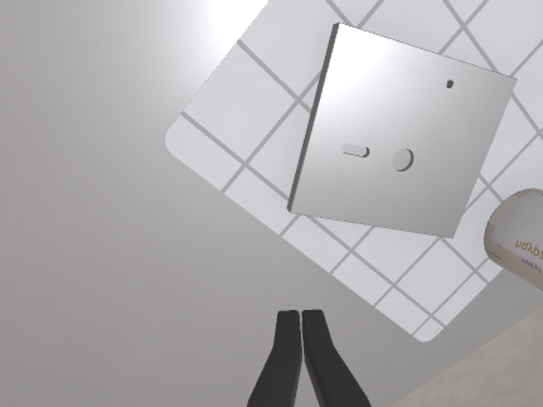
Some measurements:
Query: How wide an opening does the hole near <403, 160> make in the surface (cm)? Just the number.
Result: 1.6
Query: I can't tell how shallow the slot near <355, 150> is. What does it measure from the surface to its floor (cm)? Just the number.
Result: 0.5
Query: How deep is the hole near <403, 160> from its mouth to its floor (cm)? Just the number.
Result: 0.4
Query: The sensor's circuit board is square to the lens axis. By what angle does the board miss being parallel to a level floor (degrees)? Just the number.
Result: 22
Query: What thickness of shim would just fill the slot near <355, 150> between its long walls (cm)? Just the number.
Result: 0.7
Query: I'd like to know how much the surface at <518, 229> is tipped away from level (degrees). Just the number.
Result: 90
